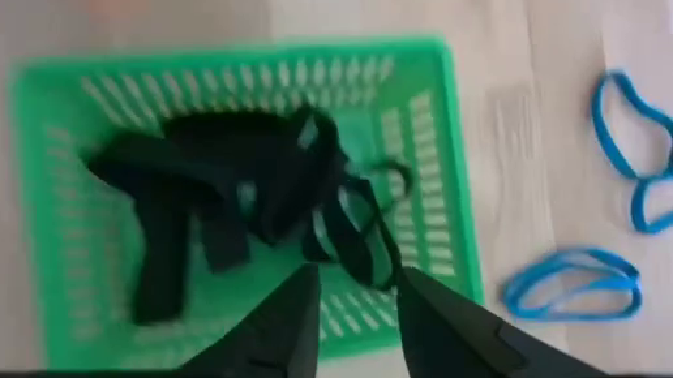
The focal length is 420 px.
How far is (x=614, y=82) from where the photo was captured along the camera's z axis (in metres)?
0.248

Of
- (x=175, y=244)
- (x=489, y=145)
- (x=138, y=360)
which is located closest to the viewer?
(x=138, y=360)

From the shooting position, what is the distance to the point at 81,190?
15.4 cm

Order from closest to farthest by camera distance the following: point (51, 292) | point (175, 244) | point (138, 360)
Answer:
point (51, 292), point (138, 360), point (175, 244)

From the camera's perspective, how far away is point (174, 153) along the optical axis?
161 millimetres

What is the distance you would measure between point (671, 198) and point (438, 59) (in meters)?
0.187

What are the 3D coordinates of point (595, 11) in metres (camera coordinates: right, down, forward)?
(0.147, -0.101, 0.248)

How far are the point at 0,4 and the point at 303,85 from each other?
0.455 feet

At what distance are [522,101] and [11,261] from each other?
26.1 cm

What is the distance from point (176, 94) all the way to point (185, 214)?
0.160 ft

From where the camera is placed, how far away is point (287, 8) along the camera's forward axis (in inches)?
8.25

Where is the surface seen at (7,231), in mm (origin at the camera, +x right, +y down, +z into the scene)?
(-142, 18, 175)

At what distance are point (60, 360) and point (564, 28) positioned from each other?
283 mm

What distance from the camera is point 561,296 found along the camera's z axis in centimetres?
23.1

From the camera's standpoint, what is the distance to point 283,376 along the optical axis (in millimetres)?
56

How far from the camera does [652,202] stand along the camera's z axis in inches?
9.73

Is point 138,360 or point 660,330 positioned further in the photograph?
point 660,330

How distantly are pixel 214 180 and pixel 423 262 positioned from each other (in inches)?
3.78

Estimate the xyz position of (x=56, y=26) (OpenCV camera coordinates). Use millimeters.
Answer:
(-125, -72, 186)

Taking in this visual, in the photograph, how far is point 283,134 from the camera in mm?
167

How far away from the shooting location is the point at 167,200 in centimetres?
16.9

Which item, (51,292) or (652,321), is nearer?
(51,292)

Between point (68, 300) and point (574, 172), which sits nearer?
point (68, 300)
